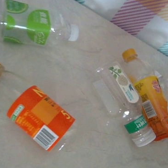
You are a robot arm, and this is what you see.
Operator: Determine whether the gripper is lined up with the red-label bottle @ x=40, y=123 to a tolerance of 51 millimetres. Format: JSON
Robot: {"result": false}
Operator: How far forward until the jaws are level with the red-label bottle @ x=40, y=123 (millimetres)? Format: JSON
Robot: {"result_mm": 120}
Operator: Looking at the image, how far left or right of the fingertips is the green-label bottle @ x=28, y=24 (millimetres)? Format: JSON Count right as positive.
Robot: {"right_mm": -81}
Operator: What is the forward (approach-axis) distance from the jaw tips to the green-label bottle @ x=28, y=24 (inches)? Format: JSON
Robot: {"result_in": 9.5}
